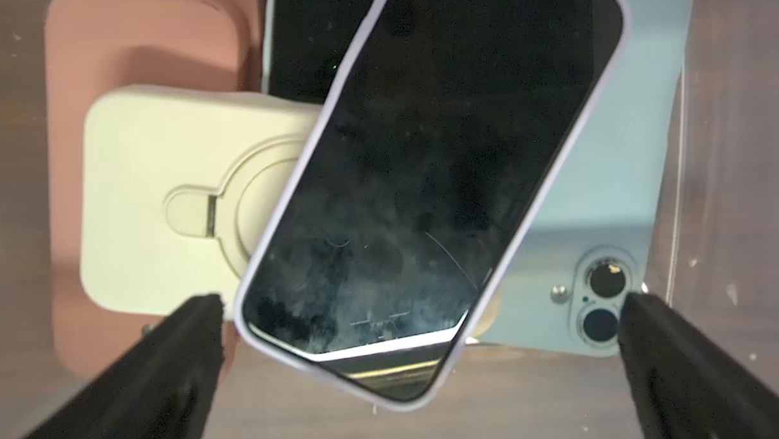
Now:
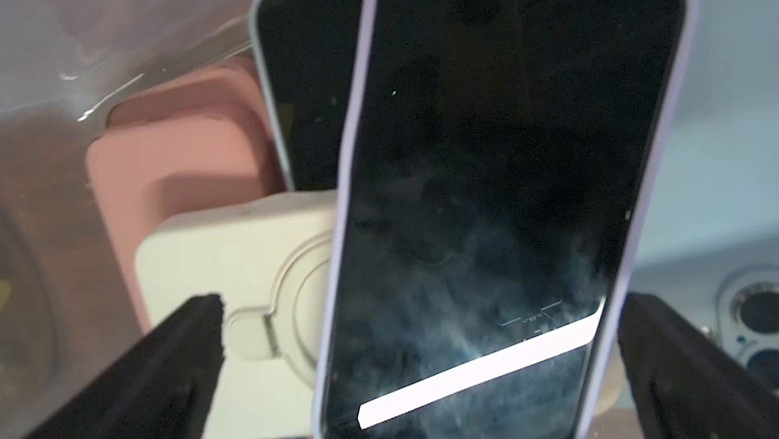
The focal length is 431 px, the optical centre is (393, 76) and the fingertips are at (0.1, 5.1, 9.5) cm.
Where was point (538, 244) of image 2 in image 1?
[475, 178]
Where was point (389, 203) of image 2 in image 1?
[368, 117]
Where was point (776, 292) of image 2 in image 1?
[617, 266]
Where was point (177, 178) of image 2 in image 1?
[150, 50]
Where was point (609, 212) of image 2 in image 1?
[532, 163]
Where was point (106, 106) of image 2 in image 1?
out of view
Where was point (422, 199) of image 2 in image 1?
[396, 121]
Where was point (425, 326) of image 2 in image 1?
[366, 227]
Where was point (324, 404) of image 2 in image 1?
[253, 281]
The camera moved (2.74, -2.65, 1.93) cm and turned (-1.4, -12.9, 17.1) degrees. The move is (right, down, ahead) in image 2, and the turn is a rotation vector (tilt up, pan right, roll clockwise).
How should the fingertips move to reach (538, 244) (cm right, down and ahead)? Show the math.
Same point in image 1: (475, 178)
Lens distortion: small
Corrected for the turn = (475, 178) rotated by (1.4, 12.9, -17.1) degrees = (608, 129)
Parallax in y = 129 − 244 = -115 px
Pixels from centre = 129 − 76 = 53 px
Depth = (focal length × move down − pixels from centre × move ahead) / parallax = (431 × (-2.65) − 53 × 1.93) / (-115) = (-1142.15 − 102.29) / (-115) = -1244.44 / (-115) = 10.8 cm
Right of the camera ≈ 3.6 cm
Down from the camera ≈ 3.9 cm
From the fingertips = (right, down, depth) − fingertips = (3.6, 3.9, 10.8) − (0.1, 5.1, 9.5) = (3.5, -1.2, 1.3) cm
If I closed now, would that point be between the fingertips? no
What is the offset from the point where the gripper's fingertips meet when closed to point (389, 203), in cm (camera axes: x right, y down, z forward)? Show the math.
Same point in image 1: (368, 117)
Lens distortion: small
Corrected for the turn = (368, 117) rotated by (1.4, 12.9, -17.1) degrees = (476, 98)
Parallax in y = 98 − 203 = -105 px
Pixels from centre = 98 − 76 = 22 px
Depth = (focal length × move down − pixels from centre × move ahead) / parallax = (431 × (-2.65) − 22 × 1.93) / (-105) = (-1142.15 − 42.46) / (-105) = -1184.61 / (-105) = 11.3 cm
Right of the camera ≈ -0.1 cm
Down from the camera ≈ 3.1 cm
From the fingertips = (right, down, depth) − fingertips = (-0.1, 3.1, 11.3) − (0.1, 5.1, 9.5) = (-0.2, -2.0, 1.8) cm
If I closed now, would that point be between the fingertips? no
